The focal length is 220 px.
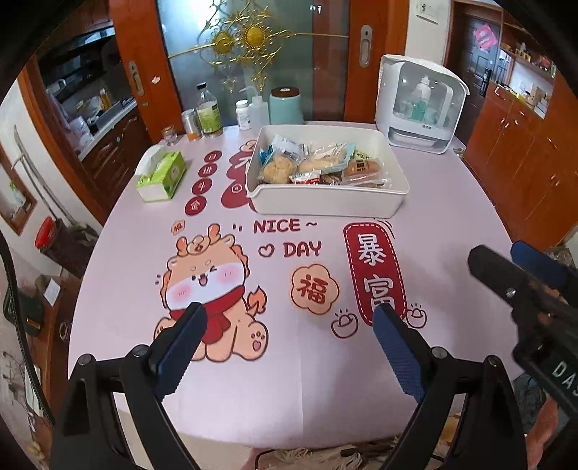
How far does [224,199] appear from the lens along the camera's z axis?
490 millimetres

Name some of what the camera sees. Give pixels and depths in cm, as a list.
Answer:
- mint canister [285,107]: 57.4 cm
- white tray [327,204]: 41.0 cm
- green tissue box [160,175]: 46.2 cm
- white dispenser box [419,105]: 47.2 cm

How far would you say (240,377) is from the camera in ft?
0.939

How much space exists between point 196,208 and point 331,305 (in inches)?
14.23

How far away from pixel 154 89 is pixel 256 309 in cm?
82.0

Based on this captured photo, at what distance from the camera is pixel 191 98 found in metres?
0.619

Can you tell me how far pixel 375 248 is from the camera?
401mm

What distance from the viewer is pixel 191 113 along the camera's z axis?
23.14 inches

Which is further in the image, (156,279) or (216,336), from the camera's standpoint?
(156,279)

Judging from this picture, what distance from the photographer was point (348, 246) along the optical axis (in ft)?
1.332

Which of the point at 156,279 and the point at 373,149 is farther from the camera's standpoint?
the point at 373,149

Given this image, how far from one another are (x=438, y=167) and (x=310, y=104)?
0.494 metres

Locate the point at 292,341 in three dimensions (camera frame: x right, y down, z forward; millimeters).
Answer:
(8, 147, 317)

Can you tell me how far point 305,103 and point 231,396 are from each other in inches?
33.88

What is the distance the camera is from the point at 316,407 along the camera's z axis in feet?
0.845

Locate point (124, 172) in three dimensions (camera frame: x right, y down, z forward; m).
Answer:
(-1.215, -0.539, 1.263)

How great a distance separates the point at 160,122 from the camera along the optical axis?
0.671m

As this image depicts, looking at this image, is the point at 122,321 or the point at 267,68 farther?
the point at 267,68
